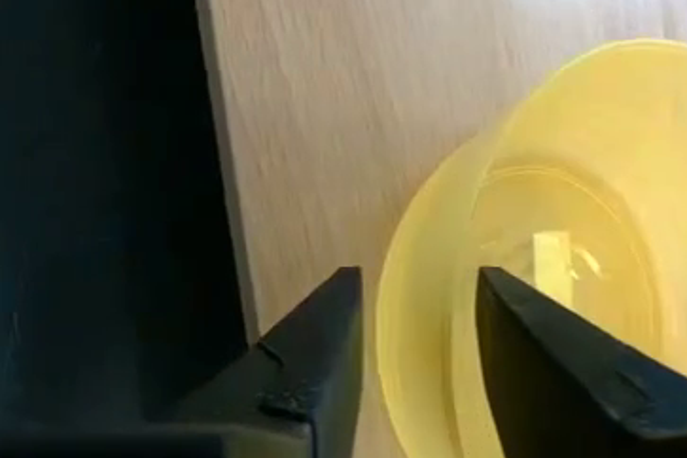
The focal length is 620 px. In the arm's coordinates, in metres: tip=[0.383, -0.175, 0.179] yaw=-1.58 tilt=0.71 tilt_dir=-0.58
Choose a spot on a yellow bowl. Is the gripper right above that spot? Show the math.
Yellow bowl: pixel (636, 267)
Where the gripper would land: (227, 323)
Gap right in the picture ≈ 0.082 m
Gap up in the picture ≈ 0.014 m
Picture right, in the arm's axes = (cos(yaw), sin(yaw)) = (cos(-1.58), sin(-1.58)) = (-0.009, -1.000)
Picture up, in the arm's axes = (-sin(yaw), cos(yaw)) = (1.000, -0.009)
Move = gap right * picture right + gap up * picture up = 0.082 * (-0.009, -1.000) + 0.014 * (1.000, -0.009) = (0.013, -0.082) m
New position = tip + move = (0.383, -0.175) + (0.013, -0.082) = (0.396, -0.257) m
Distance to move = sqrt(0.013^2 + (-0.082)^2) = 0.083 m
Lined up (within 0.02 m)? 0.083 >= 0.02, so no
